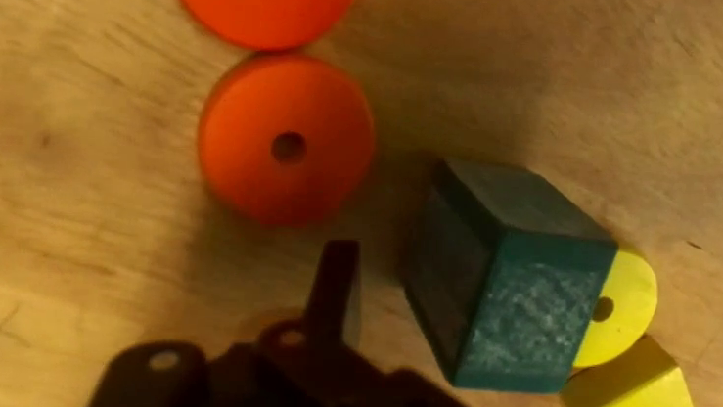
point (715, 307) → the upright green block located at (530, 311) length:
9.9 cm
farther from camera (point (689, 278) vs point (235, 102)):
Point (689, 278)
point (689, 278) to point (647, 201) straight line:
3.2 cm
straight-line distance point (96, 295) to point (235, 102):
5.8 cm
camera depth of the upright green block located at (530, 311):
14.2 cm
